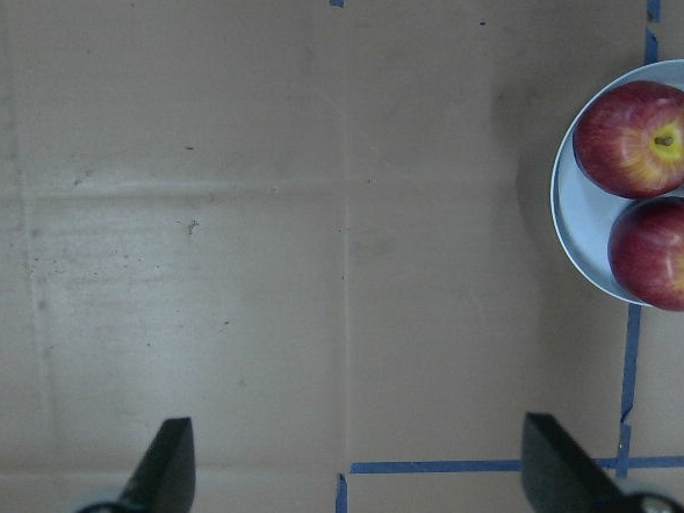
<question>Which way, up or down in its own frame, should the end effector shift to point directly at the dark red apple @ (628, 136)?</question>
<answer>up</answer>
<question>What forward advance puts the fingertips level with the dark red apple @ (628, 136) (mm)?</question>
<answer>193 millimetres</answer>
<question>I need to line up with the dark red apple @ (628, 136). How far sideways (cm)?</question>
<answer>right: 18.5 centimetres</answer>
